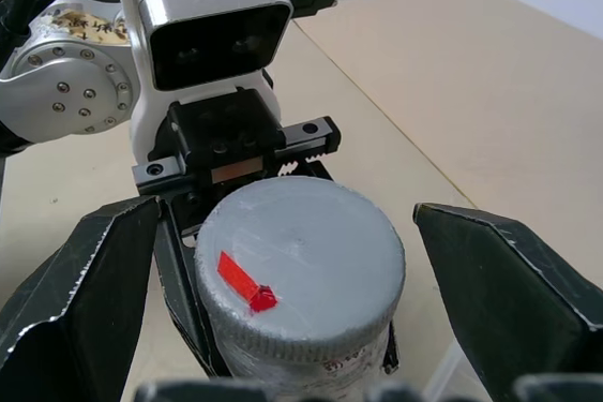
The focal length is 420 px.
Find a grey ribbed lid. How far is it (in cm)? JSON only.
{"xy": [298, 268], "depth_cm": 9.3}
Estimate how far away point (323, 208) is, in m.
0.106
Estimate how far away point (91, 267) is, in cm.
6.5
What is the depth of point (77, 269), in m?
0.064
